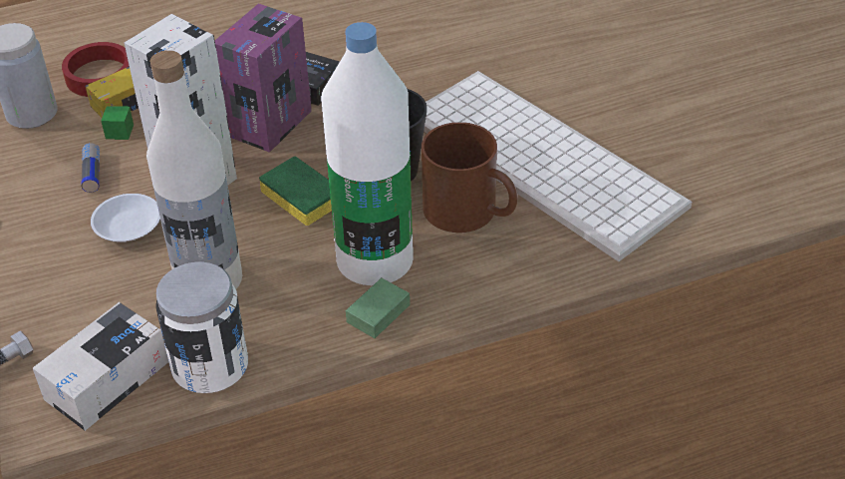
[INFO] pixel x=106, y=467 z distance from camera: 2.23 meters
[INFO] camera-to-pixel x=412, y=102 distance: 1.49 meters
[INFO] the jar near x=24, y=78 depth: 1.54 meters
